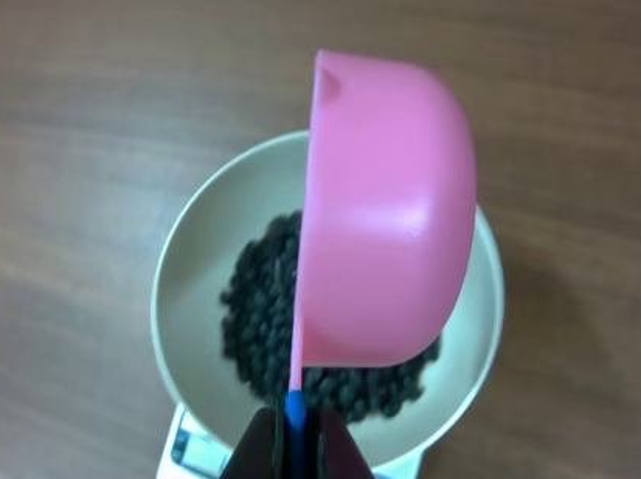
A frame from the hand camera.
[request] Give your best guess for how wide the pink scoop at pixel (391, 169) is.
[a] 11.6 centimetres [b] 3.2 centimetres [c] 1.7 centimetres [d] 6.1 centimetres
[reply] [b]
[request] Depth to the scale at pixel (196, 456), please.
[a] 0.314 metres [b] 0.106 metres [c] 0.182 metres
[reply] [a]
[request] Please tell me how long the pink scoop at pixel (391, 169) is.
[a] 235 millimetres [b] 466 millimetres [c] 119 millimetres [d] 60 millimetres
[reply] [d]
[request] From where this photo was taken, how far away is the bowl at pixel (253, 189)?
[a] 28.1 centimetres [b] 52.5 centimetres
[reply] [a]
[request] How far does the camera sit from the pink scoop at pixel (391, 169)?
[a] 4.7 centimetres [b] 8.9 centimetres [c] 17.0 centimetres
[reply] [b]
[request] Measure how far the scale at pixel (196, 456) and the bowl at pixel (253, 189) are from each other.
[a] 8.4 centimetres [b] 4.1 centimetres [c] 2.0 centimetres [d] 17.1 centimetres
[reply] [d]
